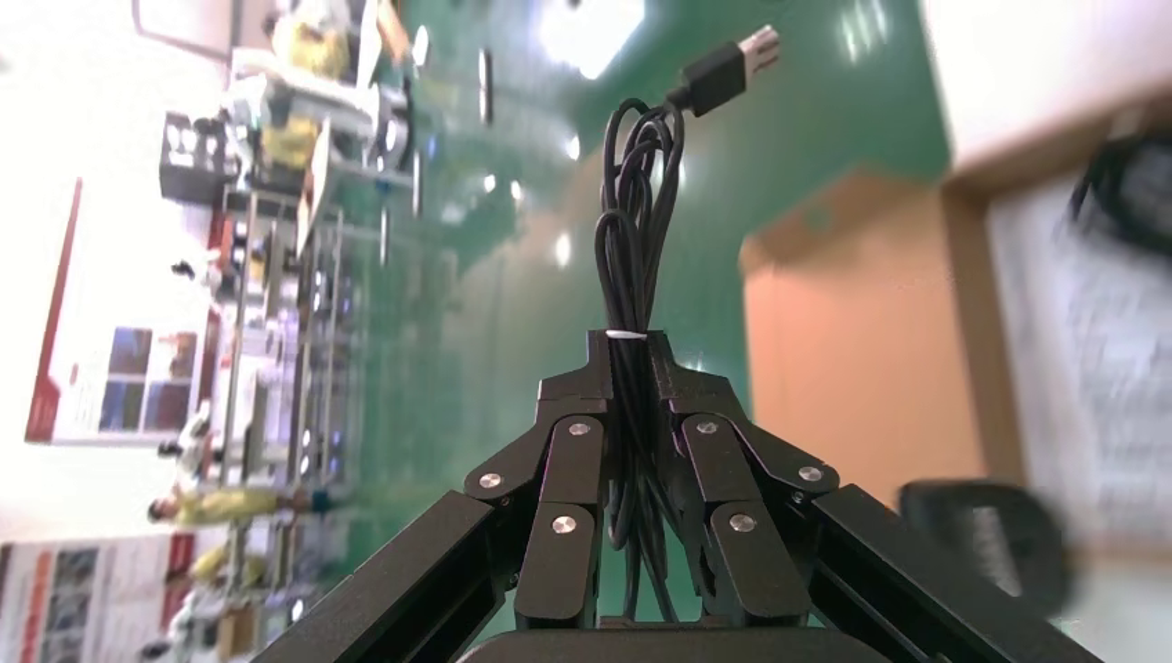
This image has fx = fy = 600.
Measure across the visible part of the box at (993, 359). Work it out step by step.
Physical size ≈ 20.2 cm
Edges: (944, 181), (1028, 482)
Size in the image = √((1028 − 944)² + (482 − 181)²) = 313 px
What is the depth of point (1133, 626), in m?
0.334
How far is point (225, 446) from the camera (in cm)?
452.8
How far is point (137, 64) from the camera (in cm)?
471.8
